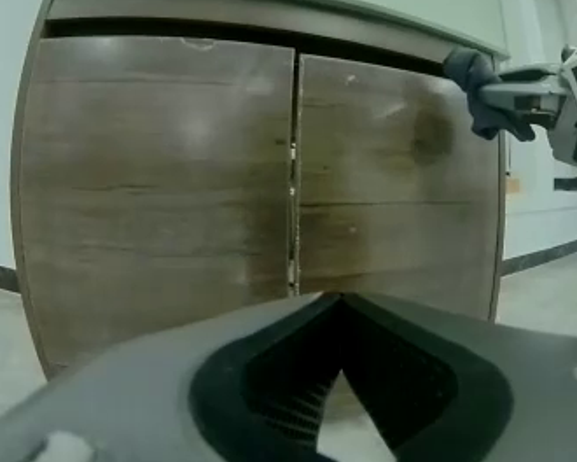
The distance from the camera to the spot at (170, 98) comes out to 28 centimeters.
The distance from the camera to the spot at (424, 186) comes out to 35 centimeters.
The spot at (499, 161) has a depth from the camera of 36 centimeters.
